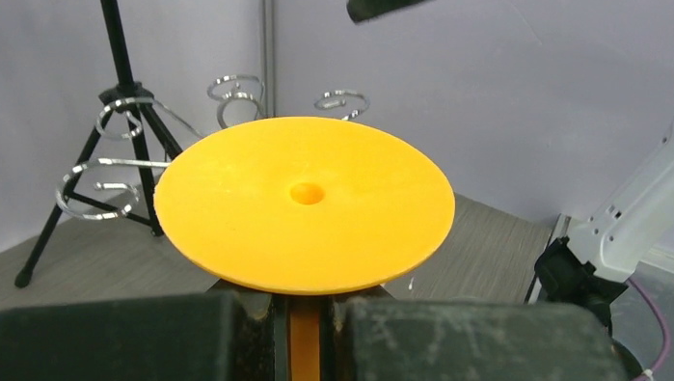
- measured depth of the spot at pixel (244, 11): 92.1 centimeters
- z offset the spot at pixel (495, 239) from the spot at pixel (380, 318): 71.3 centimeters
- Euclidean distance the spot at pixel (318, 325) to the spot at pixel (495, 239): 72.5 centimeters
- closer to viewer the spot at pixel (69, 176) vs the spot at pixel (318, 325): The spot at pixel (318, 325)
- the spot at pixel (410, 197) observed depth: 10.6 centimeters
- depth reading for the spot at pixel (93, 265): 63.2 centimeters
